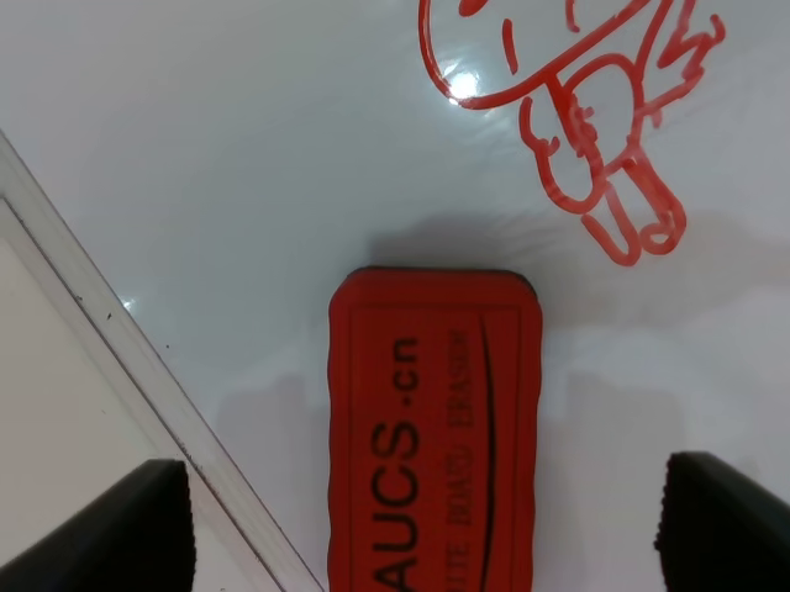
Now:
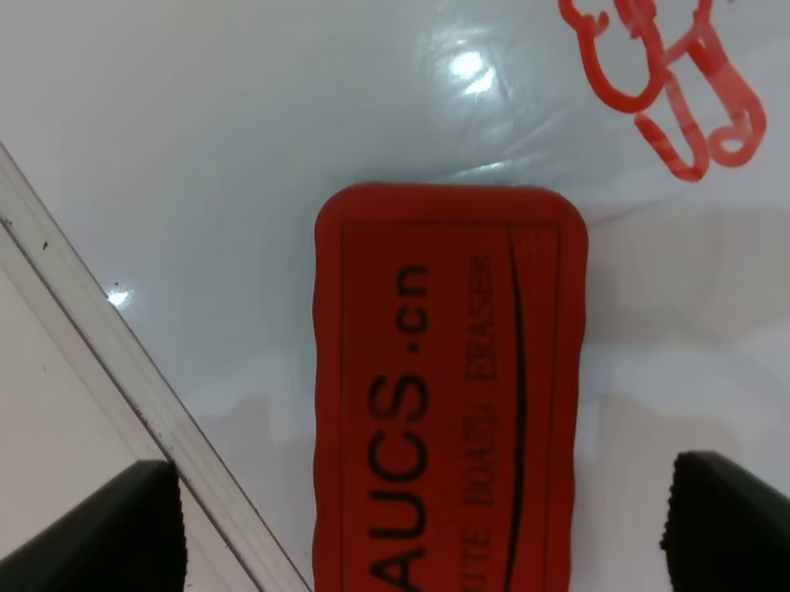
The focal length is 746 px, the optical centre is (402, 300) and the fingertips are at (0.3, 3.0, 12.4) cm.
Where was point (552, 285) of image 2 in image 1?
[514, 354]
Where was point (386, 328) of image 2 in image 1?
[385, 386]
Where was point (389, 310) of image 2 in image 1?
[387, 372]
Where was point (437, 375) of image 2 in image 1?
[425, 423]
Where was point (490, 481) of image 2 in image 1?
[468, 505]
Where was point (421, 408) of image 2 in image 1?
[413, 449]
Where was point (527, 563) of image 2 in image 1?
[498, 569]
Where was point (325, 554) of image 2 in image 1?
[337, 564]
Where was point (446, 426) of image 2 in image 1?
[433, 463]
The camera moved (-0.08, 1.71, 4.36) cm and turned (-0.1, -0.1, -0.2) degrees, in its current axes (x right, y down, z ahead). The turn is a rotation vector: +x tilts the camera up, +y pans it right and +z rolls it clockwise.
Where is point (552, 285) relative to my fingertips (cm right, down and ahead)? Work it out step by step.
Match in image 1: (514, 354)
Lens distortion: small
With the camera's turn undone = (514, 354) rotated by (0.1, 0.1, 0.2) degrees = (515, 353)
Shift in y = 353 − 285 = 68 px
Pixels from centre = 353 − 300 = 53 px
Depth = (focal length × move down − pixels from centre × move ahead) ÷ shift = (746 × 1.71 − 53 × 4.36) ÷ 68 = (1275.66 − 231.08) ÷ 68 = 1044.58 ÷ 68 = 15.4 cm
Right of the camera = (x − centre x) × depth ÷ focal length = (552 − 402) × 15.4 ÷ 746 = 3.1 cm
Down from the camera = (y − centre y) × depth ÷ focal length = (285 − 300) × 15.4 ÷ 746 = -0.3 cm
From the fingertips = (right, down, depth) − fingertips = (3.1, -0.3, 15.4) − (0.3, 3.0, 12.4) = (2.8, -3.3, 3.0) cm
Would closing now pinch that exact spot? no
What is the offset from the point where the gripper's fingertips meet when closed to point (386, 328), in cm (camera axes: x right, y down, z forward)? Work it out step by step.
Match in image 1: (385, 386)
Lens distortion: small
With the camera's turn undone = (385, 386) rotated by (0.1, 0.1, 0.2) degrees = (386, 385)
Shift in y = 385 − 328 = 57 px
Pixels from centre = 385 − 300 = 85 px
Depth = (focal length × move down − pixels from centre × move ahead) ÷ shift = (746 × 1.71 − 85 × 4.36) ÷ 57 = (1275.66 − 370.6) ÷ 57 = 905.06 ÷ 57 = 15.9 cm
Right of the camera = (x − centre x) × depth ÷ focal length = (386 − 402) × 15.9 ÷ 746 = -0.3 cm
Down from the camera = (y − centre y) × depth ÷ focal length = (328 − 300) × 15.9 ÷ 746 = 0.6 cm
From the fingertips = (right, down, depth) − fingertips = (-0.3, 0.6, 15.9) − (0.3, 3.0, 12.4) = (-0.6, -2.4, 3.5) cm
Would closing now pinch that exact spot? no
